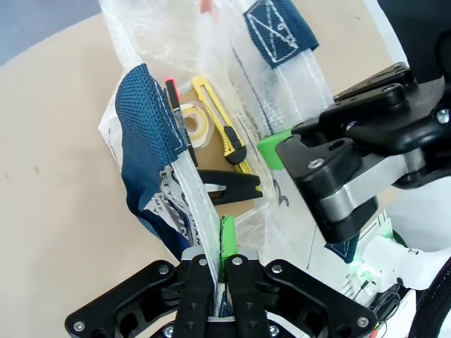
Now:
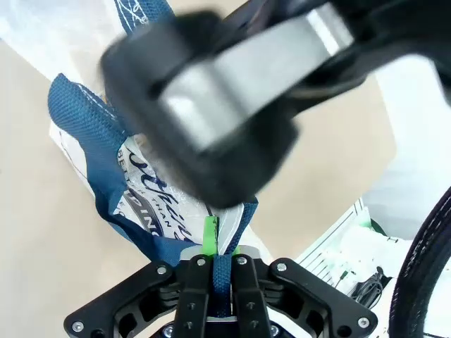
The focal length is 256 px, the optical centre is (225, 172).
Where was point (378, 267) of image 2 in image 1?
[398, 278]
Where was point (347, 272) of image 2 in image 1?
[367, 281]
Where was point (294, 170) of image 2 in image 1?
hidden
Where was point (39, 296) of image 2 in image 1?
[71, 293]
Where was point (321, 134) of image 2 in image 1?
hidden
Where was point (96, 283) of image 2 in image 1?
hidden
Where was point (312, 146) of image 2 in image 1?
hidden
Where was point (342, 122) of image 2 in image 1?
hidden
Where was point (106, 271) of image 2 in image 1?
hidden
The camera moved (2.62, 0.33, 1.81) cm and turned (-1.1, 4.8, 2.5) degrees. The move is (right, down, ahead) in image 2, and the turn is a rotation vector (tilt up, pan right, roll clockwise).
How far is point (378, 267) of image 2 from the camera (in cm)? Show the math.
Same point in image 1: (398, 278)
Lens distortion: too large to triangulate
Depth: about 56.7 cm
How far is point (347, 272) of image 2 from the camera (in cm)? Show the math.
Same point in image 1: (367, 281)
Lens distortion: too large to triangulate
Depth: about 67.4 cm
